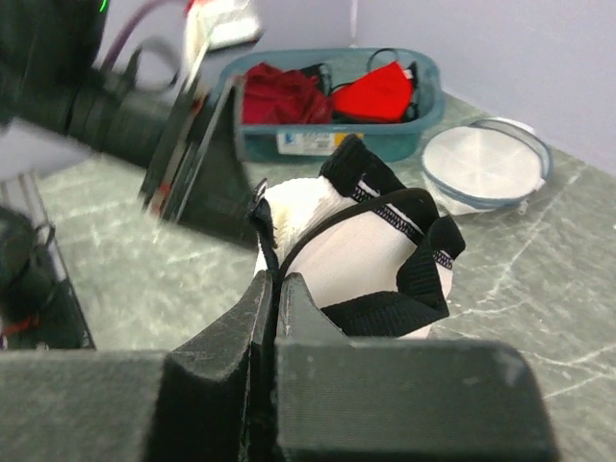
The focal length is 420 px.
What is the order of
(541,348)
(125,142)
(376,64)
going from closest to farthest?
(125,142) < (541,348) < (376,64)

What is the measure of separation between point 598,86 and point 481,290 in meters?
0.340

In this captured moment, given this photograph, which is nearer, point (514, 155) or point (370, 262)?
point (370, 262)

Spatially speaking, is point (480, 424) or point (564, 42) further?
point (564, 42)

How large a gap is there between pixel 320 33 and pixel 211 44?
684mm

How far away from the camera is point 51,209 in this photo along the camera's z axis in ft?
2.094

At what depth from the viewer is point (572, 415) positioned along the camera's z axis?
0.397 meters

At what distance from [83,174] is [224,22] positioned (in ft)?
1.722

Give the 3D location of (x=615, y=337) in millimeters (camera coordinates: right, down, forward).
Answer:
(325, 112, 445)

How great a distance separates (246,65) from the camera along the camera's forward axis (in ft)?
2.402

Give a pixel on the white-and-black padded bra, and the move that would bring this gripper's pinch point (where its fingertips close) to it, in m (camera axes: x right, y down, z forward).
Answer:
(345, 252), offset (0.024, -0.009, 0.022)

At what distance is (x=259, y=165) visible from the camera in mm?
671

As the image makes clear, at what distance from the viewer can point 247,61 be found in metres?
0.737

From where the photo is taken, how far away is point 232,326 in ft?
0.301

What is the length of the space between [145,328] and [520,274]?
0.450m

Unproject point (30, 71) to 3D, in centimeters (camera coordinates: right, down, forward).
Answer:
(-15.9, -9.1, 23.2)

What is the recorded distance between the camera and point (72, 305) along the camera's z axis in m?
0.508

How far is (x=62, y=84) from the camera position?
0.245 metres
